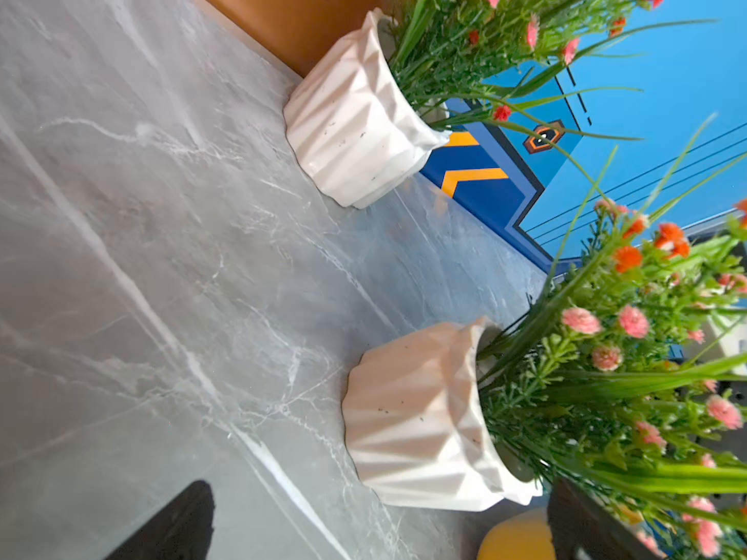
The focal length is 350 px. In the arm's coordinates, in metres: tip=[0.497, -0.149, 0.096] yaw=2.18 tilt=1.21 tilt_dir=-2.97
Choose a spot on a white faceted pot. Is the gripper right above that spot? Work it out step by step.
White faceted pot: pixel (361, 139)
Spot straight below the gripper: (239, 506)
Error right in the image ~ 0.009 m
Error up in the image ~ 0.179 m
Image right, in the arm's axes = (cos(yaw), sin(yaw)) = (cos(2.18), sin(2.18)) = (-0.572, 0.820)
Image up, in the arm's axes = (-sin(yaw), cos(yaw)) = (-0.820, -0.572)
Move = error right * image right + error up * image up = 0.009 * (-0.572, 0.820) + 0.179 * (-0.820, -0.572) = (-0.152, -0.095) m
New position = tip + move = (0.497, -0.149) + (-0.152, -0.095) = (0.345, -0.244) m
Length of the move = sqrt((-0.152)**2 + (-0.095)**2) = 0.179 m
Lined up (within 0.02 m)? 0.179 >= 0.02, so no
